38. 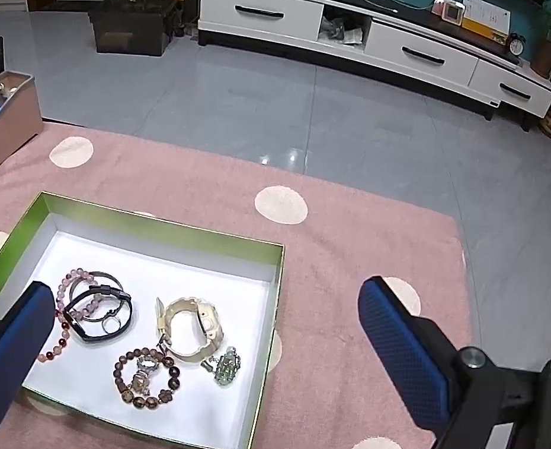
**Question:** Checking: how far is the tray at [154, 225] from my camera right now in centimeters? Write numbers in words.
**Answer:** Thirty-six centimetres

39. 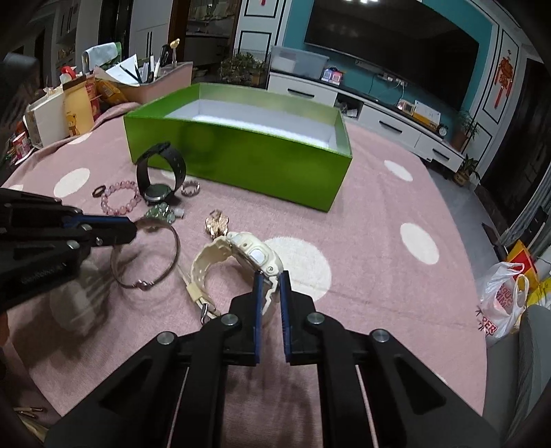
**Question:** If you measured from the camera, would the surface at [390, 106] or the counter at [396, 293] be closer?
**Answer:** The counter at [396, 293]

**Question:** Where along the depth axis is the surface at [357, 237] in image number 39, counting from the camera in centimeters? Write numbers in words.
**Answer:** Twenty-two centimetres

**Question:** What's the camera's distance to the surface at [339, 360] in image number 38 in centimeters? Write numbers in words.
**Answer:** Thirty-seven centimetres

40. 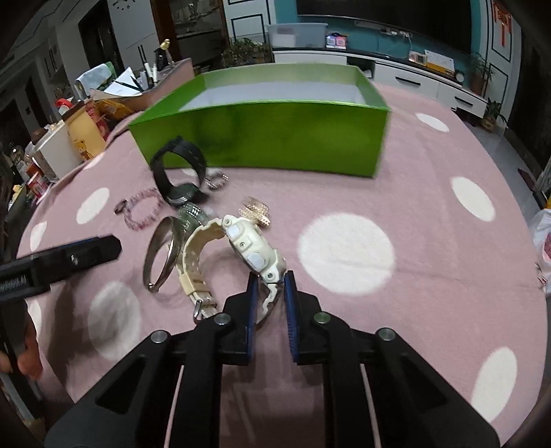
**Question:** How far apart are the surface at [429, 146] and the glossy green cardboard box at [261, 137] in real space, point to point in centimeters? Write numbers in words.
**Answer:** Twenty-four centimetres

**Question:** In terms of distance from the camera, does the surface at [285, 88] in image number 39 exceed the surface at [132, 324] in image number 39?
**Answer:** Yes

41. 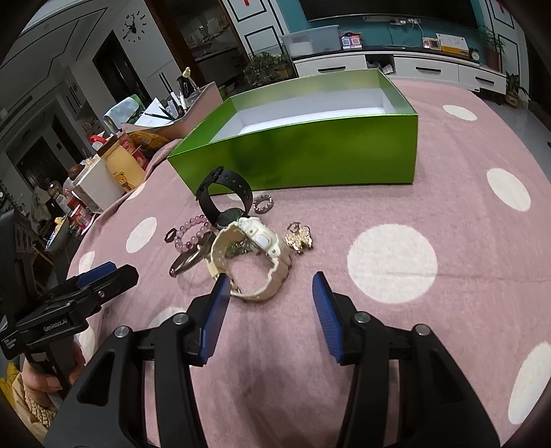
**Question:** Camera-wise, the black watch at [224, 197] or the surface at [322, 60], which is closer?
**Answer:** The black watch at [224, 197]

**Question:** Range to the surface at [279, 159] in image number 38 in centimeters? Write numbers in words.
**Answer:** One hundred twenty-five centimetres

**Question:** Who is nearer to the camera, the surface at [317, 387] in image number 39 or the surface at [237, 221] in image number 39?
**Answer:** The surface at [317, 387] in image number 39

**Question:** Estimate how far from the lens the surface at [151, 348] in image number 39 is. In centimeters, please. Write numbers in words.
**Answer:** Six centimetres

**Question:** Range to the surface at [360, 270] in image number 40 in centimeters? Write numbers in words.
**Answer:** Fourteen centimetres

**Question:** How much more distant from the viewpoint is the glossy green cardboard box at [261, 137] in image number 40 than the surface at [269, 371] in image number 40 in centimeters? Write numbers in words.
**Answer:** Eight centimetres

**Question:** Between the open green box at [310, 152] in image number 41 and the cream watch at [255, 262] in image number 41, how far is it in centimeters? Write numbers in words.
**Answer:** Eleven centimetres

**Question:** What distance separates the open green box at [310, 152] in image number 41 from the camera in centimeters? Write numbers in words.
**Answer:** Eighteen centimetres

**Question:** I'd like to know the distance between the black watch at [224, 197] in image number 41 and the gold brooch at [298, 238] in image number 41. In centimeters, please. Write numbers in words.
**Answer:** Thirteen centimetres

